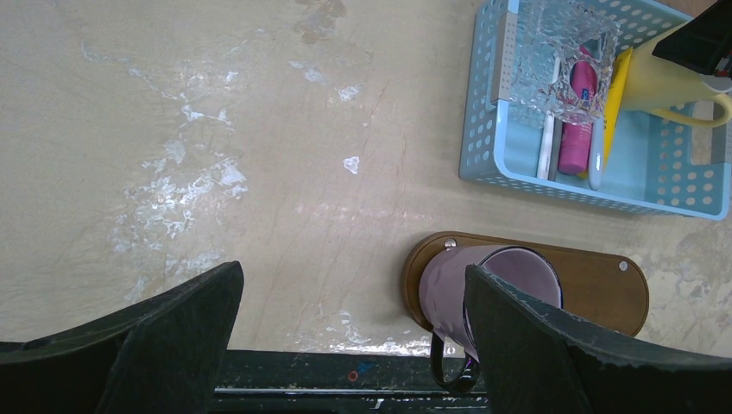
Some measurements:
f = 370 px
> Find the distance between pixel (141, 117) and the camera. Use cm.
The camera is 30.9 cm from pixel (141, 117).
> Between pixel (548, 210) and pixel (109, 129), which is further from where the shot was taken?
My answer is pixel (548, 210).
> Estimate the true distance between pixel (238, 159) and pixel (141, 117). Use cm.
Close to 8.4 cm.
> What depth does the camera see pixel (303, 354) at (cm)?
34.2 cm.
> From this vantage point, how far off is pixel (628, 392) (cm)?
5.5 cm or so.
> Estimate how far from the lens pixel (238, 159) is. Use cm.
Pixel (238, 159) sits about 33.0 cm away.
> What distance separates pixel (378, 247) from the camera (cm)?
About 36.5 cm from the camera.
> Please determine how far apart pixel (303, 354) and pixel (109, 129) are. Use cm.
Looks like 25.3 cm.
